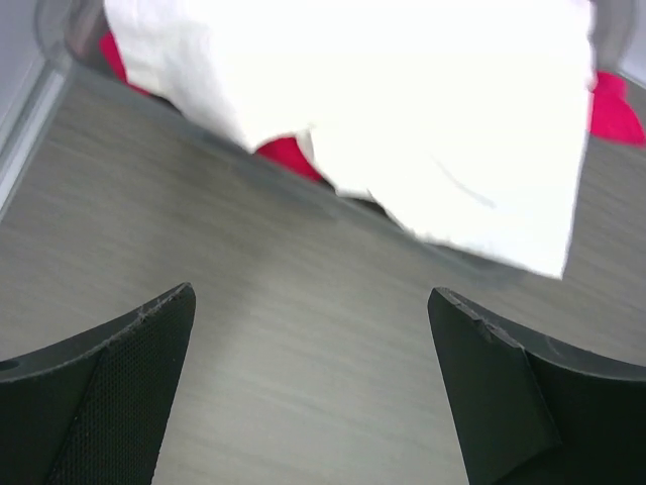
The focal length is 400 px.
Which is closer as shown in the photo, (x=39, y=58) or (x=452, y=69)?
(x=452, y=69)

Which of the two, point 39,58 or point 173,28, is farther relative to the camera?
point 39,58

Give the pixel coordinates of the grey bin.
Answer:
(172, 119)

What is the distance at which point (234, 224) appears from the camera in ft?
1.261

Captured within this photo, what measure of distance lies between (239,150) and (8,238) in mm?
222

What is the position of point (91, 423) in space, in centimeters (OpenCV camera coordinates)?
(-4.7, 3.6, 7.9)

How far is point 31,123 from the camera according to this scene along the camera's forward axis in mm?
362

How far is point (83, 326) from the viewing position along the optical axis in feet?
1.183

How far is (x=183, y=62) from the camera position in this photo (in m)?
0.292

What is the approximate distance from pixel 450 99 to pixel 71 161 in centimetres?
33.9

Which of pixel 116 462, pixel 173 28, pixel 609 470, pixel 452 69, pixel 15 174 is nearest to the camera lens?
pixel 609 470

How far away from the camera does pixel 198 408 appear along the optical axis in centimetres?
37.6

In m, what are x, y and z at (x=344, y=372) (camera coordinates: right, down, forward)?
(0.021, 0.128, 0.399)

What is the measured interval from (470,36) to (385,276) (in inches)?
8.85

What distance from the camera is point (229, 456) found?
380 mm

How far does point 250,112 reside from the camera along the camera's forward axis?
28.4cm

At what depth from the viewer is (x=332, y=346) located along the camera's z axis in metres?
0.397

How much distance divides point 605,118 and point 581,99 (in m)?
0.048
